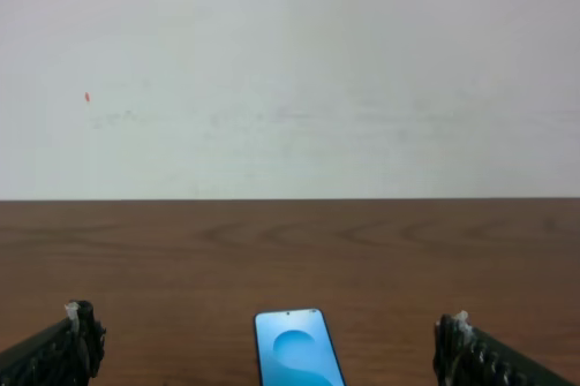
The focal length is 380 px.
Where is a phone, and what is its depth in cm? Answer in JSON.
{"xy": [303, 385], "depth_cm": 32.9}
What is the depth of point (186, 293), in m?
0.43
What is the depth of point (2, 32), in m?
0.48
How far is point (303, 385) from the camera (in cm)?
32.9
